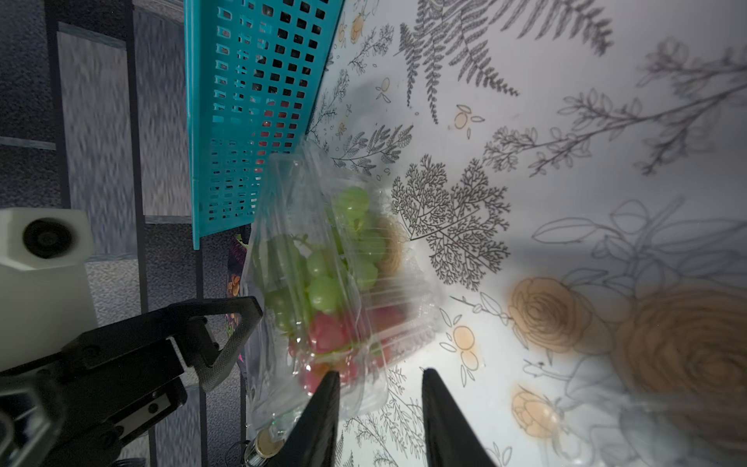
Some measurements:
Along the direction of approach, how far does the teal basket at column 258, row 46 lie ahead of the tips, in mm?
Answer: Approx. 181 millimeters
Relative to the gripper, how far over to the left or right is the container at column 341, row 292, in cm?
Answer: Left: 2.1 centimeters
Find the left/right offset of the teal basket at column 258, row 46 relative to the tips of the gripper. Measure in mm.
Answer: Left: 95 millimeters
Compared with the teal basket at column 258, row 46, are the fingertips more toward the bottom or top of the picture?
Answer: Bottom
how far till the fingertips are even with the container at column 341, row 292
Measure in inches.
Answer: Approx. 2.2 inches
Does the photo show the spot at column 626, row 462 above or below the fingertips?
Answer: Below
